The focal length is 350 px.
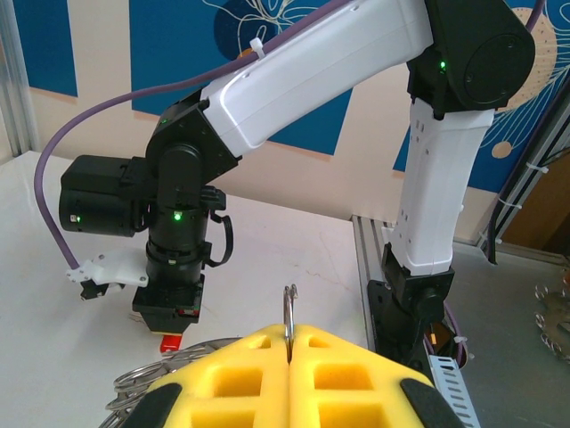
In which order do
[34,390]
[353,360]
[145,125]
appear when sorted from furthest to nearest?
[145,125], [34,390], [353,360]

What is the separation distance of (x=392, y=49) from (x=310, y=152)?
44.5cm

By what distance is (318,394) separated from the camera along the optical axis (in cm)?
6.2

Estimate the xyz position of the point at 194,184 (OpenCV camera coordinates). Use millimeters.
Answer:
(-76, -24, 291)

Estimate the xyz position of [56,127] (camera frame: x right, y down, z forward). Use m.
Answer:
(-0.488, -0.184, 0.738)

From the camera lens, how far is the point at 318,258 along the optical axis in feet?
2.05

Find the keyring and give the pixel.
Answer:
(289, 319)

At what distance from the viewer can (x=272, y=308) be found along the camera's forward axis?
0.51 metres

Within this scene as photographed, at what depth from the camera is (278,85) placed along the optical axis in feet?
0.87

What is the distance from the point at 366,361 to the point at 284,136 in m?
0.65

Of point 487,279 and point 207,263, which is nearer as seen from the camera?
point 207,263

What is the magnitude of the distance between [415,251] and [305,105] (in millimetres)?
219

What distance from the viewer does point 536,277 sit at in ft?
2.31

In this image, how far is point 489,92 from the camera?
0.894 ft

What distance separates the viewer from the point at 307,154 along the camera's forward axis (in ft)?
2.34

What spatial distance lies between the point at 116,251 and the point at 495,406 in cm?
50.0

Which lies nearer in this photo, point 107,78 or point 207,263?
point 207,263

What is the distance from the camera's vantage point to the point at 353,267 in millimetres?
625
